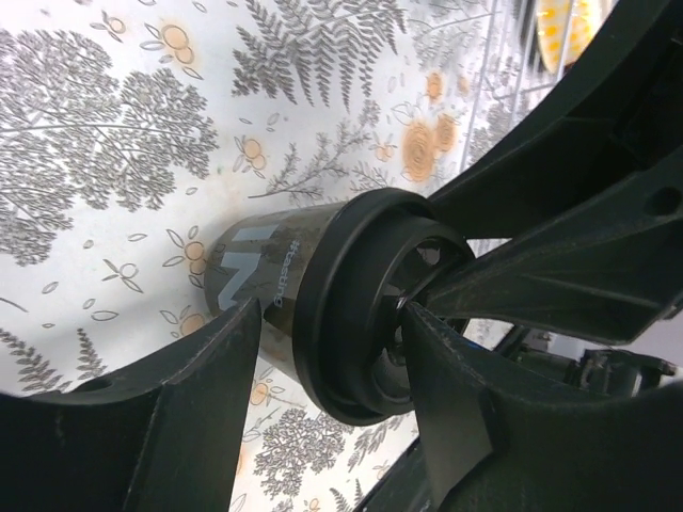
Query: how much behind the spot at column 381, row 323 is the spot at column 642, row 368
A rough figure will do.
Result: 0.26 m.
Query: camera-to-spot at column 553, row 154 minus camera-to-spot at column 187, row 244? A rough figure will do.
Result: -0.04 m.
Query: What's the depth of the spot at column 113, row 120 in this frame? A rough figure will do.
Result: 0.17 m.
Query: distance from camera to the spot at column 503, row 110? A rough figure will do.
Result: 0.42 m.
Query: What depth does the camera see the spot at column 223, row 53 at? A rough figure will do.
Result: 0.20 m.
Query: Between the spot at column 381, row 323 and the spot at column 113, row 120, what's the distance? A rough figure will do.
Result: 0.14 m.
